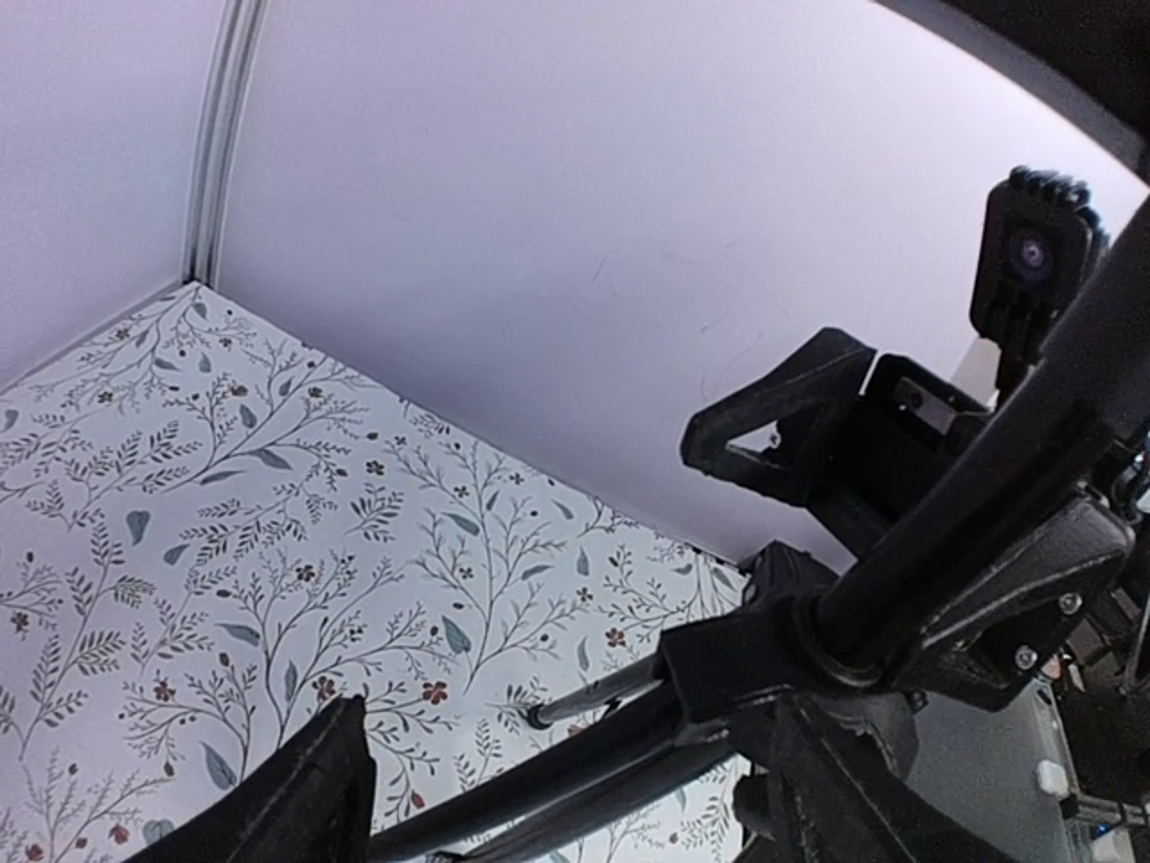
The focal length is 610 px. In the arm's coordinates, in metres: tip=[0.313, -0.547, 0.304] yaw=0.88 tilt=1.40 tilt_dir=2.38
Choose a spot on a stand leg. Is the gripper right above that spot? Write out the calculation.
Stand leg: at (636, 732)
Where the gripper would land: (443, 841)
Offset right in the picture ≈ 0.024 m
Offset up in the picture ≈ 0.012 m
Picture right, in the arm's axes = (cos(yaw), sin(yaw)) = (cos(0.88), sin(0.88)) = (0.637, 0.771)
Picture up, in the arm's axes = (-sin(yaw), cos(yaw)) = (-0.771, 0.637)
Move = offset right · picture right + offset up · picture up = 0.024 · (0.637, 0.771) + 0.012 · (-0.771, 0.637) = (0.006, 0.026) m
Goal = tip + move = (0.313, -0.547) + (0.006, 0.026) = (0.319, -0.521) m
Distance to move = √(0.006² + 0.026²) = 0.027 m
Lined up (within 0.02 m)? 0.027 ≥ 0.02, so no
